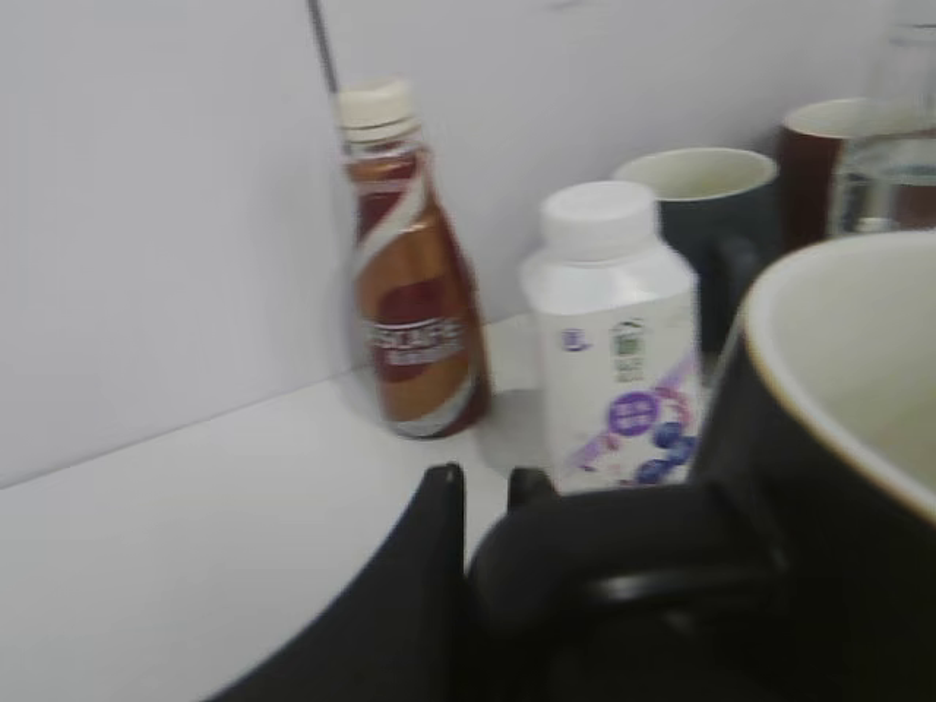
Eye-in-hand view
The brown coffee bottle has a width of 0.05 m.
The true length of the brown coffee bottle, not its pixel size, is 0.16 m.
The camera is separated from the brown coffee bottle by 0.31 m.
From the viewpoint of this photo, the black cup at (791, 549) is 0.08 m away.
